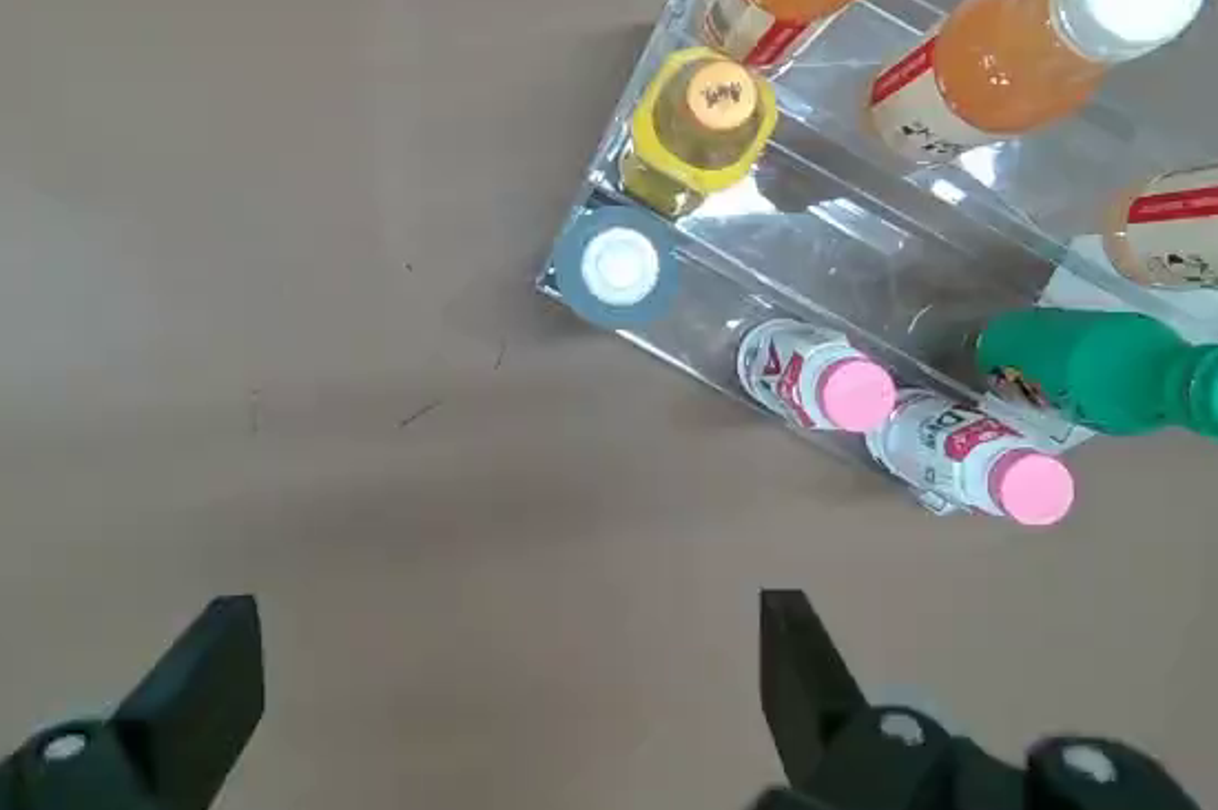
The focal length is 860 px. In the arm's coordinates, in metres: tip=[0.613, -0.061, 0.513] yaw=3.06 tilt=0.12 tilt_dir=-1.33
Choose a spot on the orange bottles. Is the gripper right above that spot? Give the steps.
Orange bottles: at (1010, 56)
Going straight down, the gripper lands at: (582, 367)
Error right in the image ~ 0.169 m
Error up in the image ~ 0.142 m
Image right, in the arm's axes = (cos(yaw), sin(yaw)) = (cos(3.06), sin(3.06)) = (-0.997, 0.082)
Image up, in the arm's axes = (-sin(yaw), cos(yaw)) = (-0.082, -0.997)
Move = error right * image right + error up * image up = 0.169 * (-0.997, 0.082) + 0.142 * (-0.082, -0.997) = (-0.180, -0.128) m
New position = tip + move = (0.613, -0.061) + (-0.180, -0.128) = (0.433, -0.189) m
Distance to move = sqrt((-0.180)**2 + (-0.128)**2) = 0.221 m
Lined up (within 0.02 m)? 0.221 >= 0.02, so no
